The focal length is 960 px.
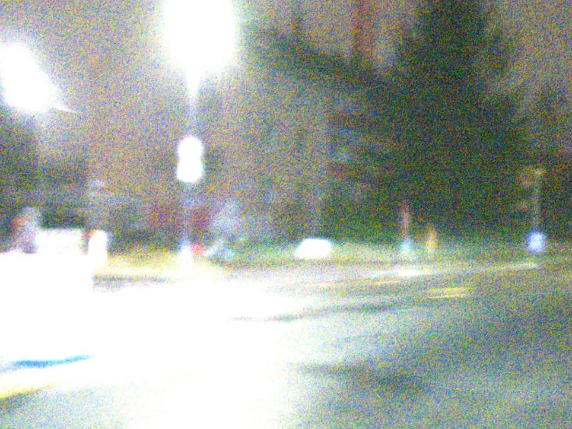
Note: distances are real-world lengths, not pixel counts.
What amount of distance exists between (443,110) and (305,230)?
11.5 m

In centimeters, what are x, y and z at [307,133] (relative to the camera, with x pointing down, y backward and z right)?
(-424, -5281, 121)

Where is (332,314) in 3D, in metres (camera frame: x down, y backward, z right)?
(1.55, -15.57, 0.76)

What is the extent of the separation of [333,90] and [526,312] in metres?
38.9

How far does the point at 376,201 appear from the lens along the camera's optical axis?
48.4 metres

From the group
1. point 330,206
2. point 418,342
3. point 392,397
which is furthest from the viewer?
point 330,206

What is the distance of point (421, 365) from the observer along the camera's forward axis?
1001 cm

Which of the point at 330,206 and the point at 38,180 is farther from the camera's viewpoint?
the point at 330,206

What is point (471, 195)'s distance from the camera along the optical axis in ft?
165

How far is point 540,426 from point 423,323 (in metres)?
7.30

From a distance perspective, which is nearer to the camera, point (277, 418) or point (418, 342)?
point (277, 418)

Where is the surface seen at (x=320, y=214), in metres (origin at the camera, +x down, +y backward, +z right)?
(0.00, -53.64, 1.92)

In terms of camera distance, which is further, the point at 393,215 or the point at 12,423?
the point at 393,215

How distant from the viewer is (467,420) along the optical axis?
720 centimetres

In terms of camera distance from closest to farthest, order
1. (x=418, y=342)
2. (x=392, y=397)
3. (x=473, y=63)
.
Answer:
(x=392, y=397), (x=418, y=342), (x=473, y=63)

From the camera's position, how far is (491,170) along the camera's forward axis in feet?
169

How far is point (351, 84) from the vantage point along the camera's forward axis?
5675cm

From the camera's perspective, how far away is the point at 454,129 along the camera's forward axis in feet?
172

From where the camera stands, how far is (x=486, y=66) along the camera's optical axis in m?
50.7

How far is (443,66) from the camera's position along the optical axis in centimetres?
5155

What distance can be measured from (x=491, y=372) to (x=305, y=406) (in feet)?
8.92

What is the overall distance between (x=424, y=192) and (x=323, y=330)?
38.3 meters

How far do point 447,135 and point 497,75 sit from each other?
4188 mm
